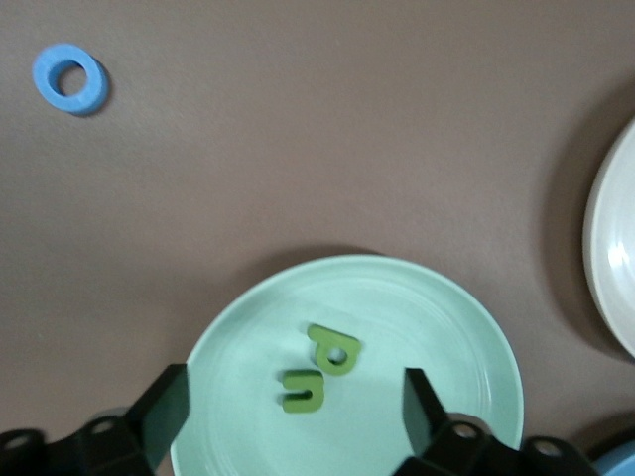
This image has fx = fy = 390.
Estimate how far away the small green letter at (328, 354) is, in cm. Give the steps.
Actual size ≈ 2.5 cm
Edge pixels: (323, 370), (337, 331)
Apparent size = sqrt((337 - 323)^2 + (370 - 331)^2) = 41 px
Distance from the camera = focal length * actual size / apparent size = 390 * 2.5 / 41 = 23.8 cm
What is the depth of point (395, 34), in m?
0.213
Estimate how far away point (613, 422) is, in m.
0.255
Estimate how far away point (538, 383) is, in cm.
24.7
